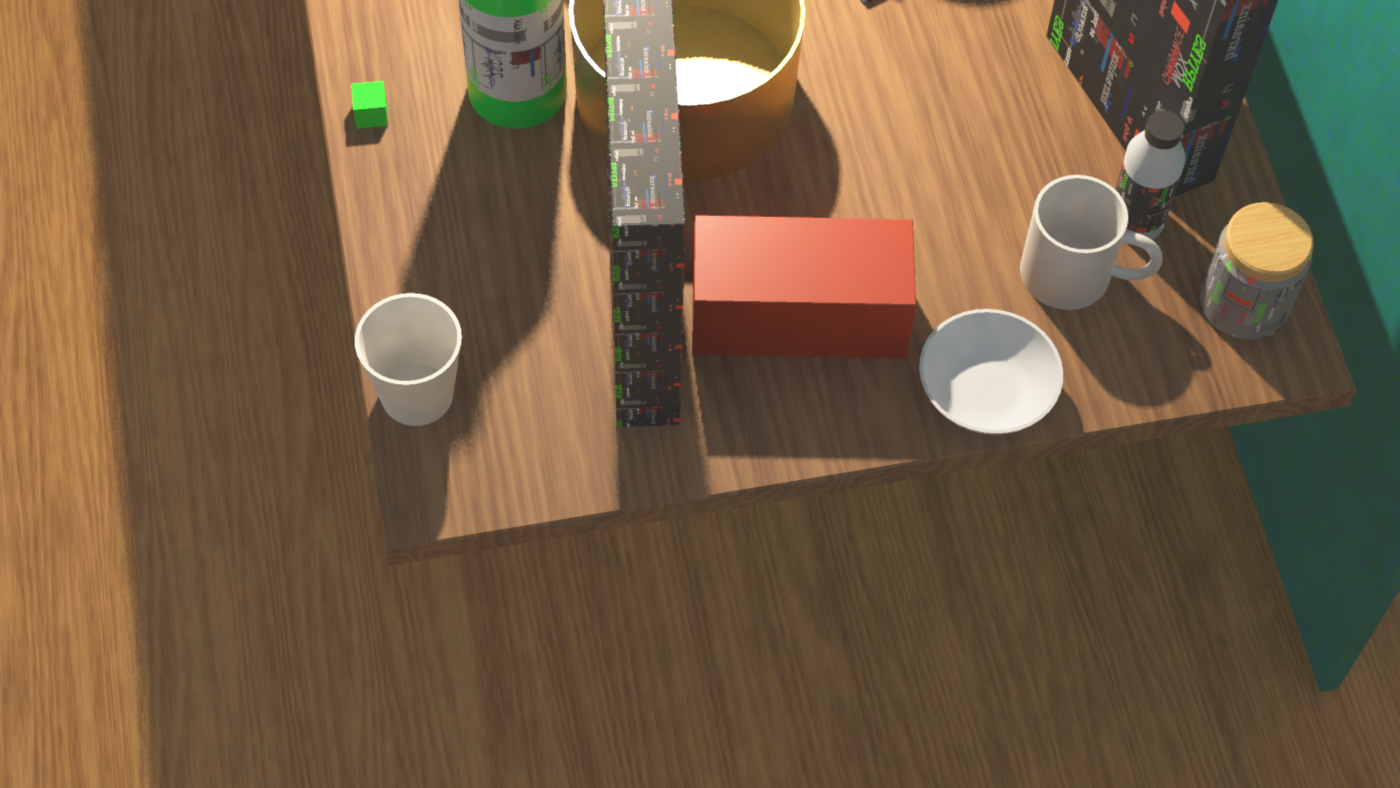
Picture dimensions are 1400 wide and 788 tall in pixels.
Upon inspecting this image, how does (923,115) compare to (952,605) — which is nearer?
(923,115)

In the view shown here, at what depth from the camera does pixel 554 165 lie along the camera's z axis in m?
2.135

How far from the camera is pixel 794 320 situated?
199.3 centimetres

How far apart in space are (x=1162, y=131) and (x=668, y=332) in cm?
45.0

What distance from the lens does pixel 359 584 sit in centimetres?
268.1

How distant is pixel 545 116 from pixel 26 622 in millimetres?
917

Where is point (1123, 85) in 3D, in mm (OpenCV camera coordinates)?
(365, -266, 2109)

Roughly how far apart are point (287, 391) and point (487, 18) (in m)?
0.884

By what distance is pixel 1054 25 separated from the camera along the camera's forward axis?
2191mm

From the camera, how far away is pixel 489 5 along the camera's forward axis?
200.9 cm

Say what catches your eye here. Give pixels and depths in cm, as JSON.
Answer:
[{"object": "block", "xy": [369, 104], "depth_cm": 212.9}, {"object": "mug", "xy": [1081, 227], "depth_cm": 209.1}]

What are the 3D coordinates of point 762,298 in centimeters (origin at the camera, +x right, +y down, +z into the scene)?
(5.0, -7.7, 197.1)

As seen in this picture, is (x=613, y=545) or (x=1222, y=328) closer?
(x=1222, y=328)

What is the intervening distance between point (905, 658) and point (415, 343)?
854 millimetres

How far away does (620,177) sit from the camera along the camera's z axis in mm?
1770

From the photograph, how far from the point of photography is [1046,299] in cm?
206.8

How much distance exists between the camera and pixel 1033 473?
2766mm

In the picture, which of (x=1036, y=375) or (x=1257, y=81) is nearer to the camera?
(x=1036, y=375)
